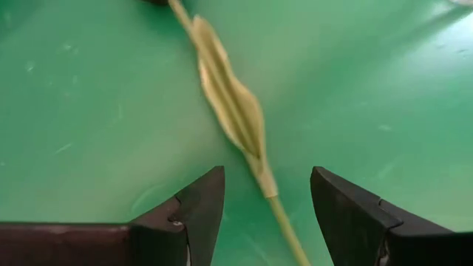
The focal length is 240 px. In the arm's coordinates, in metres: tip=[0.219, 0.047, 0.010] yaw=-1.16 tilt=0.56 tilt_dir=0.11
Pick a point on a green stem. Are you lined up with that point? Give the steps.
Green stem: at (258, 174)
Where the gripper would land: (246, 178)
Error right in the picture: about 0.007 m
Error up in the picture: about 0.003 m
Picture right, in the arm's axes = (cos(yaw), sin(yaw)) = (cos(-1.16), sin(-1.16)) = (0.399, -0.917)
Picture up, in the arm's axes = (-sin(yaw), cos(yaw)) = (0.917, 0.399)
Move = error right * picture right + error up * picture up = 0.007 * (0.399, -0.917) + 0.003 * (0.917, 0.399) = (0.006, -0.005) m
Goal = tip + move = (0.219, 0.047) + (0.006, -0.005) = (0.225, 0.042) m
Distance to move = sqrt(0.006^2 + (-0.005)^2) = 0.008 m
Lined up (within 0.02 m)? 0.008 < 0.02, so yes
